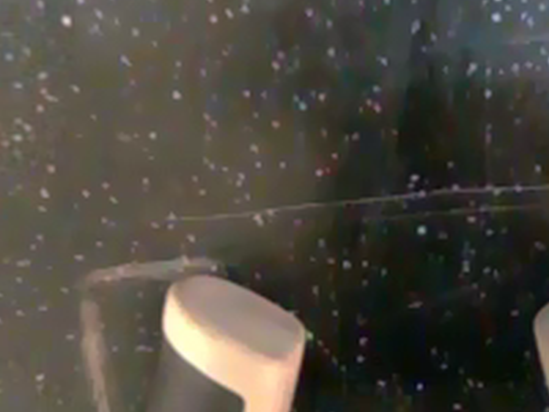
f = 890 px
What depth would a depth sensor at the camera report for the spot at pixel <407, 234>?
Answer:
3.3 inches
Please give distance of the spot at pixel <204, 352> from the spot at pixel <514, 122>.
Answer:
1.4 inches
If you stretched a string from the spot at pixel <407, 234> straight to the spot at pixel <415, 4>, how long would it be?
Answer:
0.8 inches
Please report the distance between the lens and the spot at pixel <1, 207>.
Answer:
3.5 inches
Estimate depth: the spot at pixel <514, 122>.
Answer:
3.2 inches
